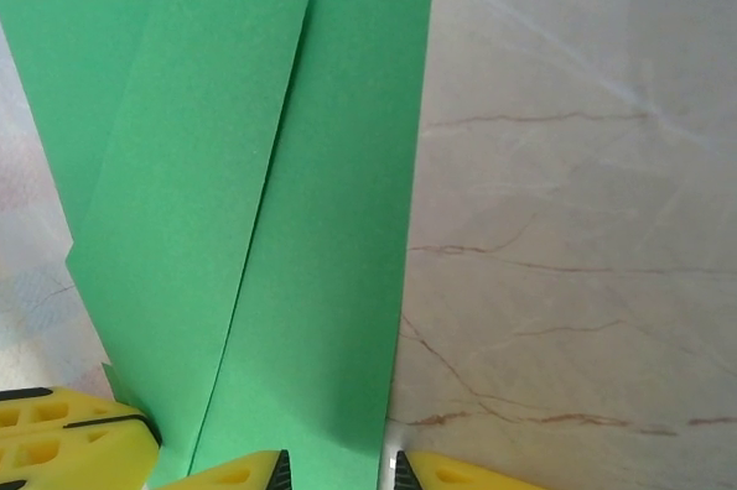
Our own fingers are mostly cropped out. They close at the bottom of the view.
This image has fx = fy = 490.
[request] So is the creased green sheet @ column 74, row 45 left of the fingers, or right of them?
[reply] left
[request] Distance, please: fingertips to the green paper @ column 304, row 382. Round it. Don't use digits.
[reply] two centimetres
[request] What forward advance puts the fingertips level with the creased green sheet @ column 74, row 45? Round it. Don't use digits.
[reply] four centimetres
